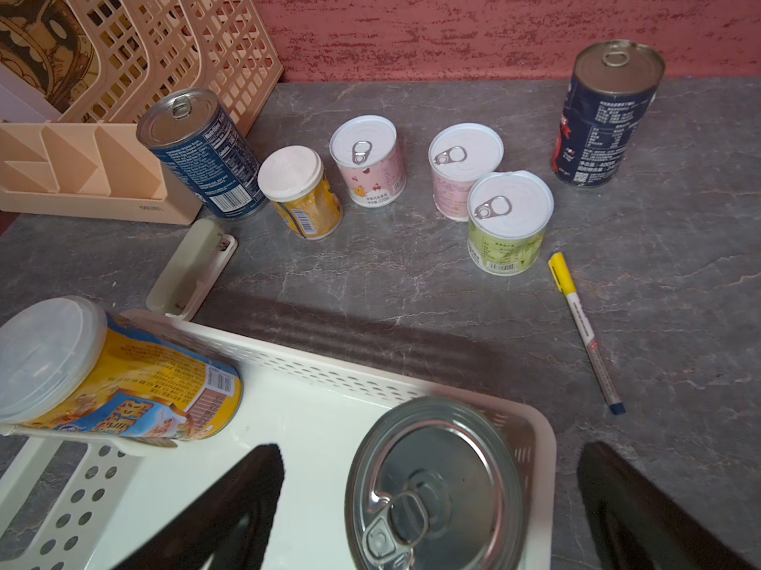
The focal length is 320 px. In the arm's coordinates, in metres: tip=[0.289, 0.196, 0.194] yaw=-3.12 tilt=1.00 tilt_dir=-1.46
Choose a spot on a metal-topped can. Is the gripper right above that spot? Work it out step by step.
Metal-topped can: at (438, 488)
Going straight down, the gripper lands at: (448, 471)
Offset right in the image ≈ -0.005 m
Offset up in the image ≈ -0.006 m
Image right, in the arm's axes = (cos(yaw), sin(yaw)) = (cos(-3.12), sin(-3.12)) = (-1.000, -0.022)
Image up, in the arm's axes = (-sin(yaw), cos(yaw)) = (0.022, -1.000)
Move = offset right × image right + offset up × image up = -0.005 × (-1.000, -0.022) + (-0.006) × (0.022, -1.000) = (0.005, 0.006) m
Goal = tip + move = (0.289, 0.196) + (0.005, 0.006) = (0.294, 0.202) m
Distance to move = √(0.005² + 0.006²) = 0.008 m
Lined up (within 0.02 m)? 0.008 < 0.02, so yes
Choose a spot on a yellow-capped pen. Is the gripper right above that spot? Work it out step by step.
Yellow-capped pen: at (585, 329)
Going straight down, the gripper lands at: (448, 471)
Offset right in the image ≈ 0.114 m
Offset up in the image ≈ 0.105 m
Image right, in the arm's axes = (cos(yaw), sin(yaw)) = (cos(-3.12), sin(-3.12)) = (-1.000, -0.022)
Image up, in the arm's axes = (-sin(yaw), cos(yaw)) = (0.022, -1.000)
Move = offset right × image right + offset up × image up = 0.114 × (-1.000, -0.022) + 0.105 × (0.022, -1.000) = (-0.112, -0.108) m
Goal = tip + move = (0.289, 0.196) + (-0.112, -0.108) = (0.177, 0.088) m
Distance to move = √((-0.112)² + (-0.108)²) = 0.156 m
Lined up (within 0.02 m)? 0.156 ≥ 0.02, so no
